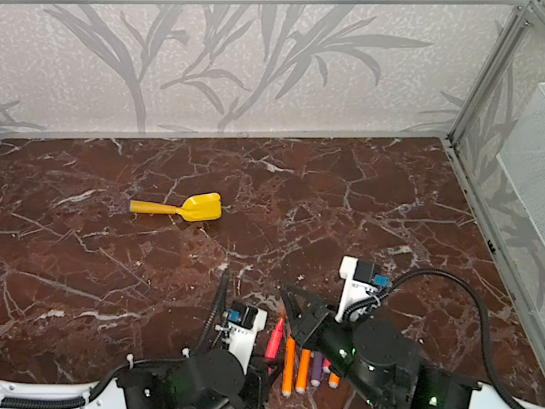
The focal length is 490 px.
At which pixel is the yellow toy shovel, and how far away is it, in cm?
(201, 206), 109.9 cm
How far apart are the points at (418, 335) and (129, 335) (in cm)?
53.7
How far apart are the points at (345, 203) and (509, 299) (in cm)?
36.5
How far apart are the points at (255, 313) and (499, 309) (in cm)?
56.6
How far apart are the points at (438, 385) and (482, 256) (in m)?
0.54
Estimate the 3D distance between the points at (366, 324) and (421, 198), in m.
0.63
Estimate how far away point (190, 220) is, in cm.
107.1
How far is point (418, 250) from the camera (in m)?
1.03
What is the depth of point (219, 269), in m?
1.00
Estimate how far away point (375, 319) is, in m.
0.58
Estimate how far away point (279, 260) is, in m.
1.02
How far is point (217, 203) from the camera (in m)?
1.09
